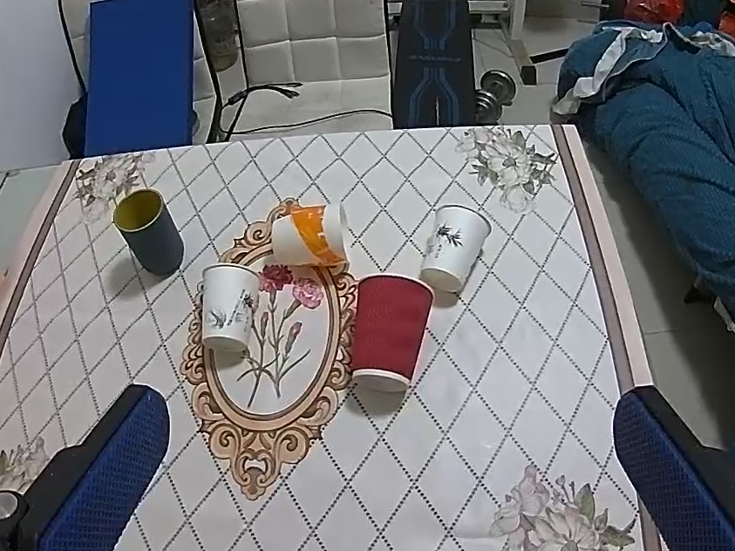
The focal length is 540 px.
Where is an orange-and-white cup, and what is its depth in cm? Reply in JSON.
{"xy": [309, 235], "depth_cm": 64.3}
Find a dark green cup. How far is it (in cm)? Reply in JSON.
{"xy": [144, 223], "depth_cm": 65.8}
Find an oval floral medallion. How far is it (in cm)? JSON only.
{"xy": [261, 404], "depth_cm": 57.6}
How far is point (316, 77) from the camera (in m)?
1.447
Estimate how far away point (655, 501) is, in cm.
9.0
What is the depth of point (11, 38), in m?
1.008
